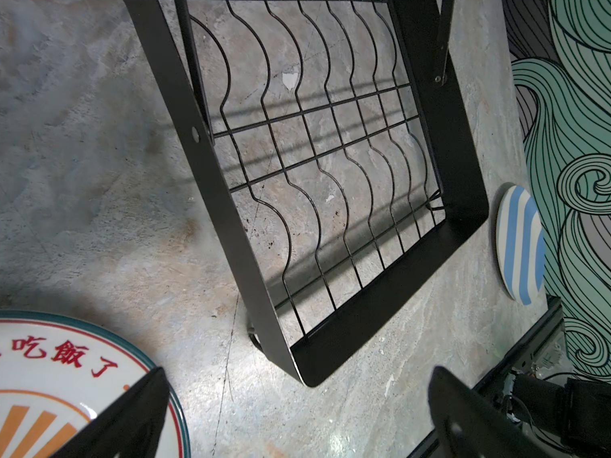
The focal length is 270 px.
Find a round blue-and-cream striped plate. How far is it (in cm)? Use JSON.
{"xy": [519, 225], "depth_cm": 50.0}
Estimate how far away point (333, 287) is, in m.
0.258
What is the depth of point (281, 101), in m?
0.234
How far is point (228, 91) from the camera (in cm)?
21.0
